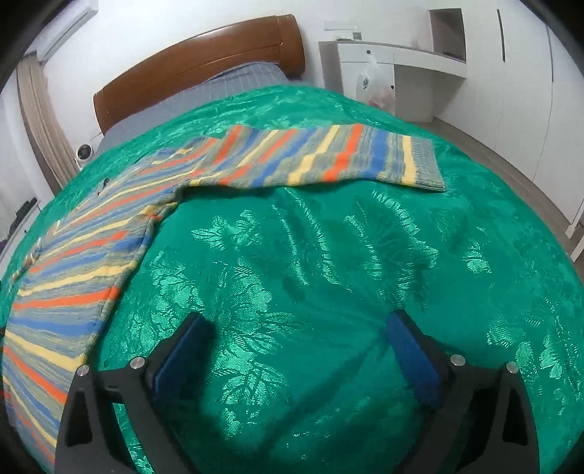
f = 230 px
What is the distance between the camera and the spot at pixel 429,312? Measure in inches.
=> 3.4 inches
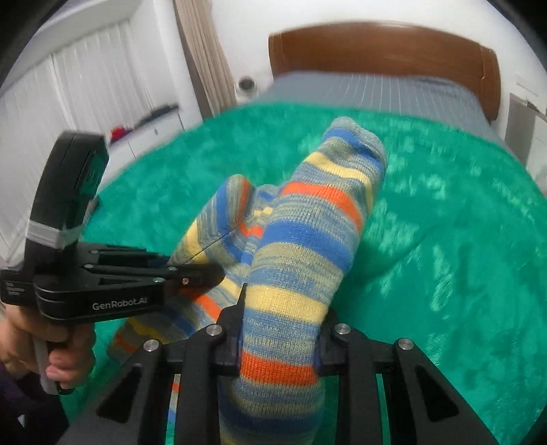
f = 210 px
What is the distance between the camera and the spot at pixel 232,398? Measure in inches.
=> 2.6 inches
